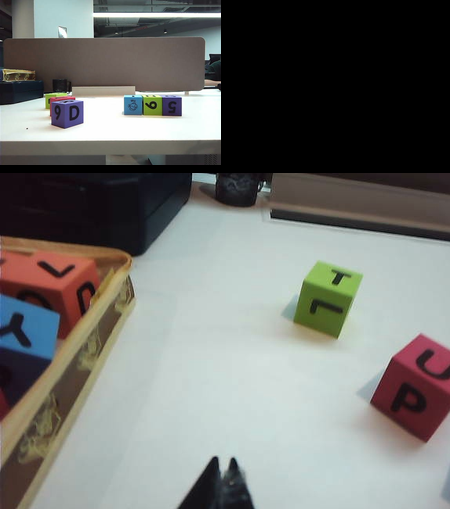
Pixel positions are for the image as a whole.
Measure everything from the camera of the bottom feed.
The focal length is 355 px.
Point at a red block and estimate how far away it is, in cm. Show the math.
Pixel: (423, 387)
Edge pixels: (395, 422), (446, 348)
Apparent size = sqrt((446 - 395)**2 + (422 - 348)**2) = 90 px
Real size ~ 7.1 cm
Distance from the camera = focal length * real size / apparent size = 355 * 7.1 / 90 = 28.0 cm
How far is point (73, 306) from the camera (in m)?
0.288
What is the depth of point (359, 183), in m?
0.652
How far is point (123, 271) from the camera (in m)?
0.319
